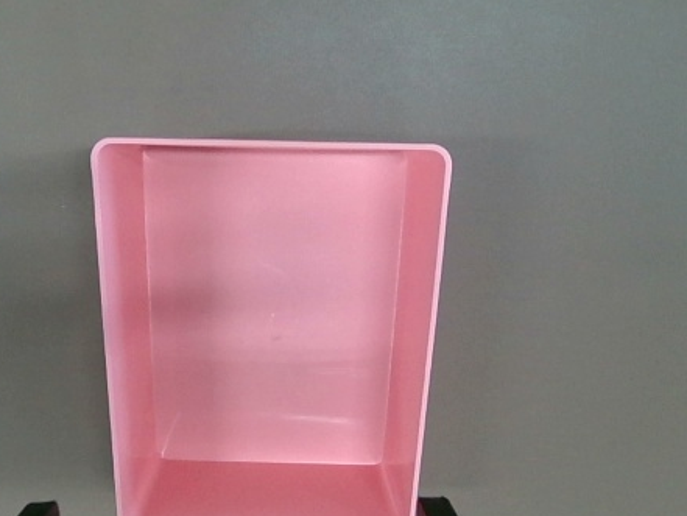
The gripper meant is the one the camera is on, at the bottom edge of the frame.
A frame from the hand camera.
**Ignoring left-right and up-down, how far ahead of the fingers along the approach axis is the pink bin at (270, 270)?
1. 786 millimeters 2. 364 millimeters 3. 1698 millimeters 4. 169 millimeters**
2.

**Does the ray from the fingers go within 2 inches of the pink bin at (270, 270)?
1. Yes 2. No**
1.

